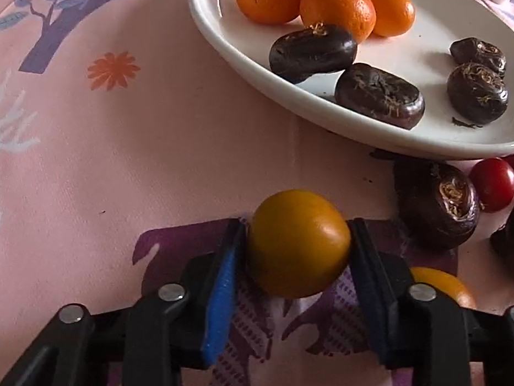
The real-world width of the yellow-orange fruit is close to 0.033 metres.
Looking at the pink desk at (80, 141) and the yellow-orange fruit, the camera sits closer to the yellow-orange fruit.
